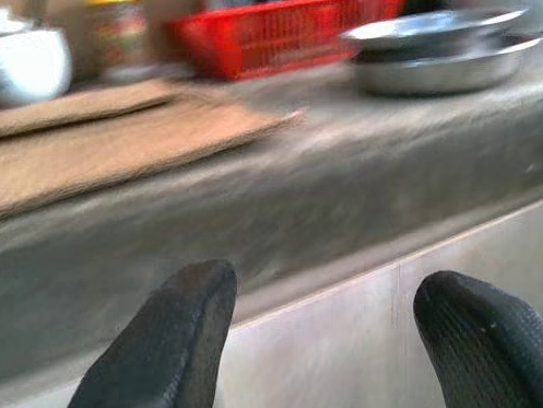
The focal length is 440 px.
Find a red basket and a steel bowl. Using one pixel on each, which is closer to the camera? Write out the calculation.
Red basket: pixel (268, 38), depth ≈ 56.1 cm
Steel bowl: pixel (474, 71), depth ≈ 34.1 cm
Compare the depths: 34.1 < 56.1
Closer to the camera: steel bowl
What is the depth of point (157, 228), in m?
0.25
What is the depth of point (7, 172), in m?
0.29
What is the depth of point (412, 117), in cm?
32.4
